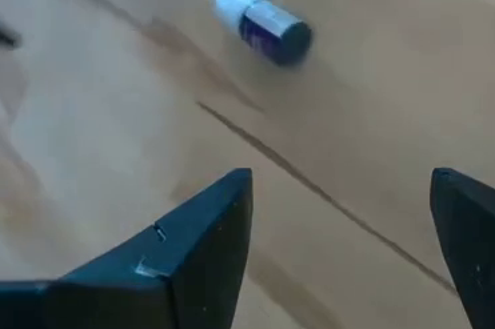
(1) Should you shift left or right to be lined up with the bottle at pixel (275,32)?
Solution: left
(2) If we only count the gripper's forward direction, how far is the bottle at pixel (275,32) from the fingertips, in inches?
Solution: 2.5in
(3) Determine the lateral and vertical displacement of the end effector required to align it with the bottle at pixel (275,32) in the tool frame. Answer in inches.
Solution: 0.9in left, 1.2in up
